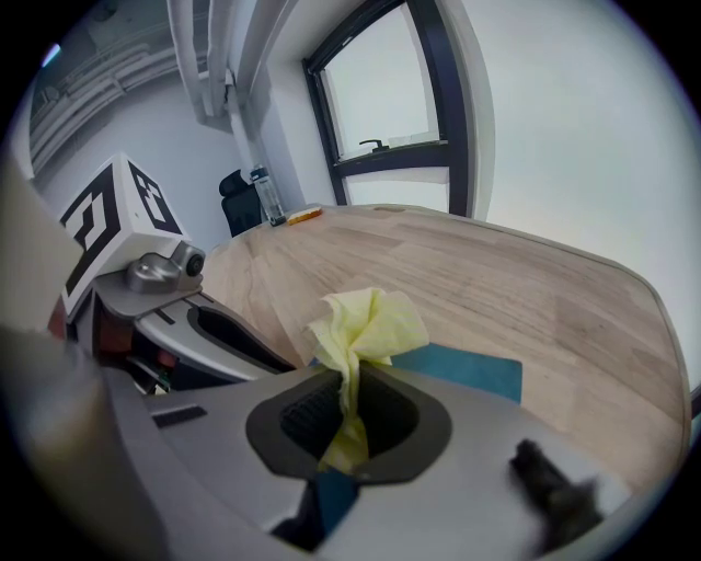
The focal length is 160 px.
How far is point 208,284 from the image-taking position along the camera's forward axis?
33.7 centimetres

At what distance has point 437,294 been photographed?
16.7cm

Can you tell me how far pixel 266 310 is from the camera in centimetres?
20.5

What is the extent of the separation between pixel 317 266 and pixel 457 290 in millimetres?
208

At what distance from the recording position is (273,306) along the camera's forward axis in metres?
0.211

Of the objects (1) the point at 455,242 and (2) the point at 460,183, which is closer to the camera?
(1) the point at 455,242

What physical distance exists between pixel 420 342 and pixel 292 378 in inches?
3.19

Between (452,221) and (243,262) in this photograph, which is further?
(243,262)

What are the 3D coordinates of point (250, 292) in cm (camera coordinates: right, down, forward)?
(-17.9, 2.1, 25.6)

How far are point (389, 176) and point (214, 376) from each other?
1011mm

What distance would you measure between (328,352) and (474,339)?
0.390ft

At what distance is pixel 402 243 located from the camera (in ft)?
0.901

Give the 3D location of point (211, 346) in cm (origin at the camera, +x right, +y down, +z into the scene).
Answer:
(-7.8, 3.6, 7.0)

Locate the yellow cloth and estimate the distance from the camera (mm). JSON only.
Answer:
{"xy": [367, 323], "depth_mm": 108}

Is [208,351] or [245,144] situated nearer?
[208,351]

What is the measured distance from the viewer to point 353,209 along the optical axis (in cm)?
55.5

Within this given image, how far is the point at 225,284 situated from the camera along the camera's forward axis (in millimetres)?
307

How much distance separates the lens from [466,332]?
0.124m
